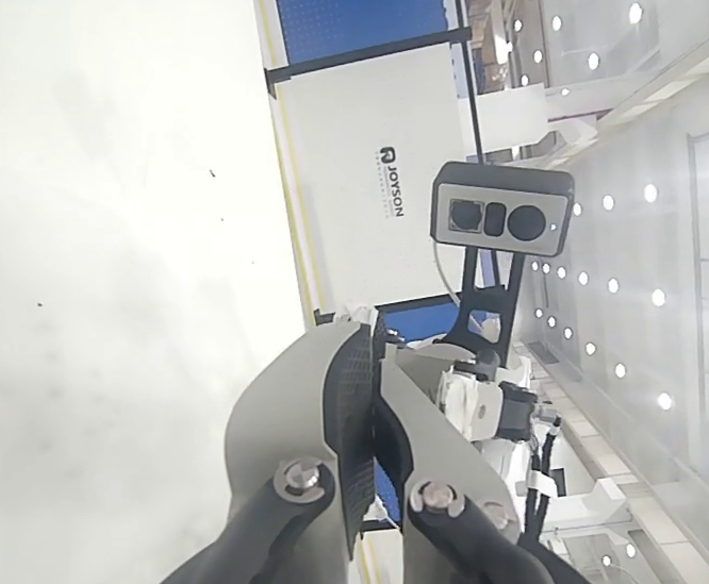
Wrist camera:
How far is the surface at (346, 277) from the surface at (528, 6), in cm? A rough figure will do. Close to 508 centimetres.
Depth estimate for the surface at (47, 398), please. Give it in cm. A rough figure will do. It's 23 centimetres away.
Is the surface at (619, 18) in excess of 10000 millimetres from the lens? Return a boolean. False
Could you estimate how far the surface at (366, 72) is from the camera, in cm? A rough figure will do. It's roughly 305 centimetres from the lens.
